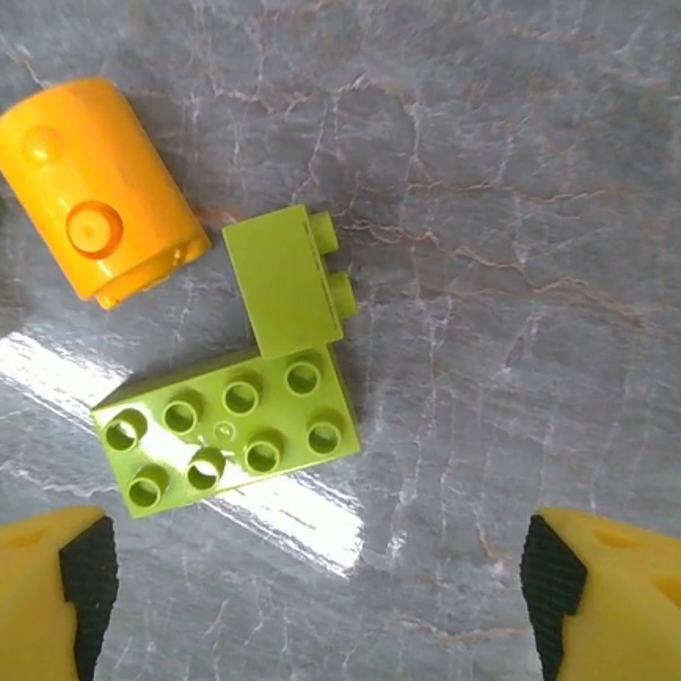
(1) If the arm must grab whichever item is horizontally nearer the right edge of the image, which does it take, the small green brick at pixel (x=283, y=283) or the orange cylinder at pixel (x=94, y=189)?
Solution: The small green brick.
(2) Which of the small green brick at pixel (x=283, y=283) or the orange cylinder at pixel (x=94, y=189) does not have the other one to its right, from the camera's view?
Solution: The small green brick.
